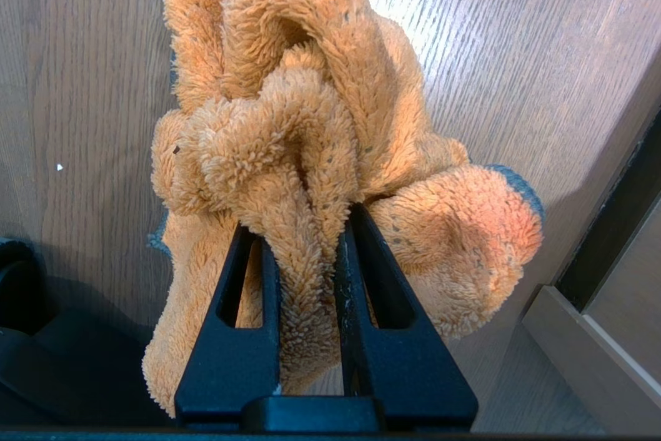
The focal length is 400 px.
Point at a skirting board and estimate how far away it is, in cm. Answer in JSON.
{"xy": [622, 396], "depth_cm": 31.6}
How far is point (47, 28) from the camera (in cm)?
35.6
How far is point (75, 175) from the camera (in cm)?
41.0
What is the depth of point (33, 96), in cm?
38.2
